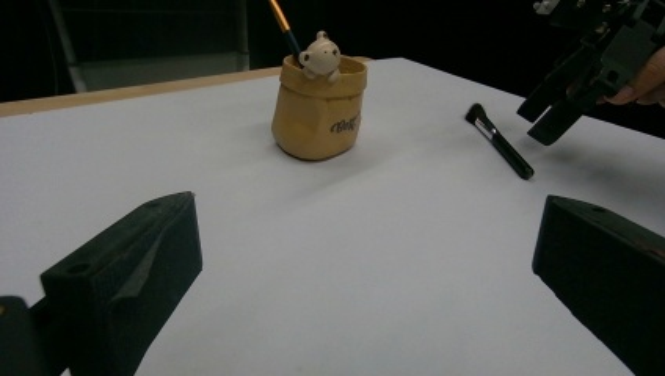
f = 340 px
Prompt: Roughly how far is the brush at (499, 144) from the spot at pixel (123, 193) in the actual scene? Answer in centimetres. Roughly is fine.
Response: 35 centimetres

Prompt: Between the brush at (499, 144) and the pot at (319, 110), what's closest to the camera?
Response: The pot

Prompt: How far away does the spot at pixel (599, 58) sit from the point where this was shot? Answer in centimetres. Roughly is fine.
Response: 28 centimetres

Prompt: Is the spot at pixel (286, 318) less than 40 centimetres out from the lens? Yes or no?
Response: Yes

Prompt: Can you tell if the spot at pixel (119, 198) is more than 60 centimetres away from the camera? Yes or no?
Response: No

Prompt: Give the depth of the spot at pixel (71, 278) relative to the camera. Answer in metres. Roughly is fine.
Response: 0.05 metres

